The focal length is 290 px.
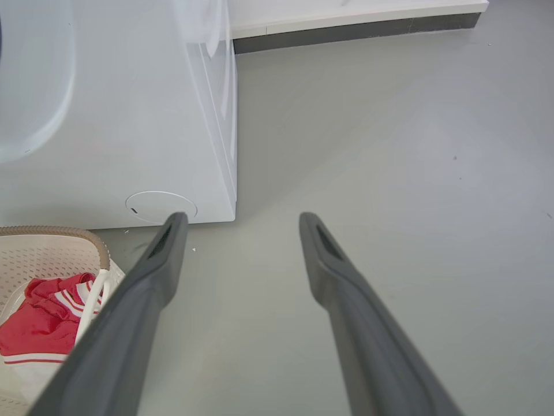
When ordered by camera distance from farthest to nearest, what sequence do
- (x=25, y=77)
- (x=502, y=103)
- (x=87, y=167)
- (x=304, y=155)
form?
(x=502, y=103)
(x=304, y=155)
(x=87, y=167)
(x=25, y=77)

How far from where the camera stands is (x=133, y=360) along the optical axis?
0.06 meters

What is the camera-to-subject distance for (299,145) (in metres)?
0.64

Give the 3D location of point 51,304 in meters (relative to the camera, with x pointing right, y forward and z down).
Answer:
(-0.344, 0.384, 0.149)

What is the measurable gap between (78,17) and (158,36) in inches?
2.46

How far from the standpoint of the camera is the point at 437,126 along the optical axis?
661mm

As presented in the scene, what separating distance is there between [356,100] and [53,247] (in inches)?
27.69

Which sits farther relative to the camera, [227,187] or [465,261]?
[465,261]

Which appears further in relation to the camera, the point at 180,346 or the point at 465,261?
the point at 465,261

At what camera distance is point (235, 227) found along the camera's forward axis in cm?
53.6

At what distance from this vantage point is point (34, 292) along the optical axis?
42.4cm

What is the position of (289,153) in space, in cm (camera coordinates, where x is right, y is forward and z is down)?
(2.6, 63.0, -12.0)

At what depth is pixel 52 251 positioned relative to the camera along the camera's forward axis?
1.325ft

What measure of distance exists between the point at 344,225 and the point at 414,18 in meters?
0.67

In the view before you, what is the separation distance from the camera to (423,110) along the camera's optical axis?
687 millimetres

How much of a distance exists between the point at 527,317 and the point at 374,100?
0.52 metres

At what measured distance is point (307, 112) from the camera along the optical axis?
0.70 m

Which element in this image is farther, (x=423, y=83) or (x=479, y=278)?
(x=423, y=83)

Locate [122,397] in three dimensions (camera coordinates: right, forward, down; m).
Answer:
(-0.031, 0.053, 0.038)

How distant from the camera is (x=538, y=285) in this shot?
18.82 inches

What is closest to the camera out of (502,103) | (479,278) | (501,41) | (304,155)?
(479,278)

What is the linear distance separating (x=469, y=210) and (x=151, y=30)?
0.58 meters

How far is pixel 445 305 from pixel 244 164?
0.44 m
